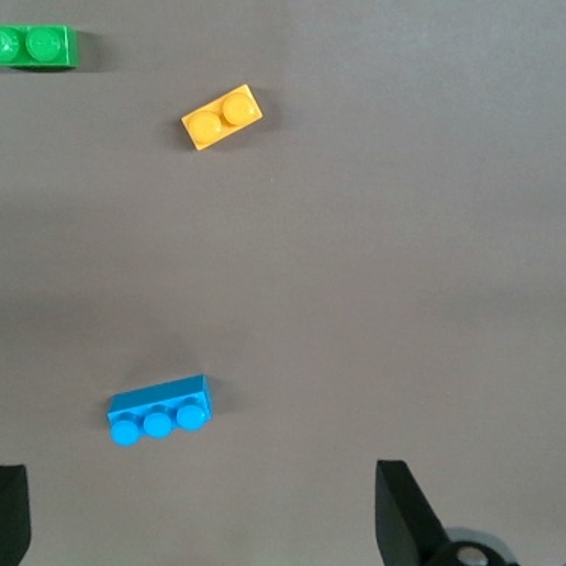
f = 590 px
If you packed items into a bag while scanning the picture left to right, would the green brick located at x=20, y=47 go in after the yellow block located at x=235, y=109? no
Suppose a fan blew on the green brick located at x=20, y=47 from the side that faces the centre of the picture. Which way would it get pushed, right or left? left
